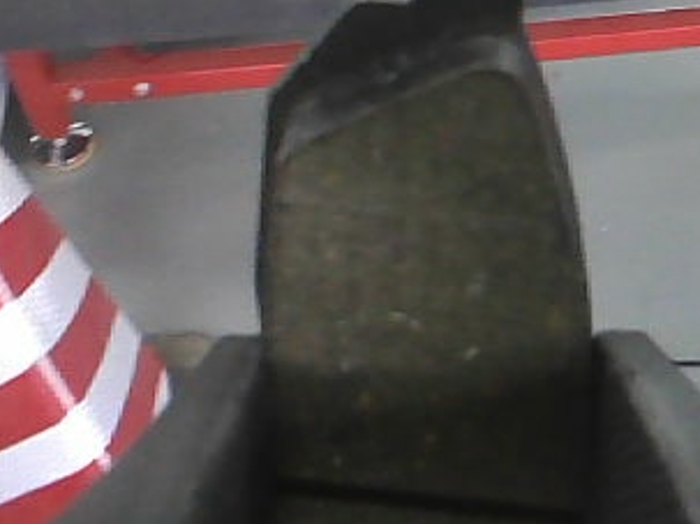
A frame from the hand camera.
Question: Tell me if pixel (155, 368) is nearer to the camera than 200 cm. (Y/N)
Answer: Y

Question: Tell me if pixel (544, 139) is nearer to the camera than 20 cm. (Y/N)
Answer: Y

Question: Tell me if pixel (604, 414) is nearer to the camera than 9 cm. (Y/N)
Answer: N

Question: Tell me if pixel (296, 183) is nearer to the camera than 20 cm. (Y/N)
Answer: Y

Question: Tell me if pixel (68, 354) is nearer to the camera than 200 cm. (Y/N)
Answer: Y

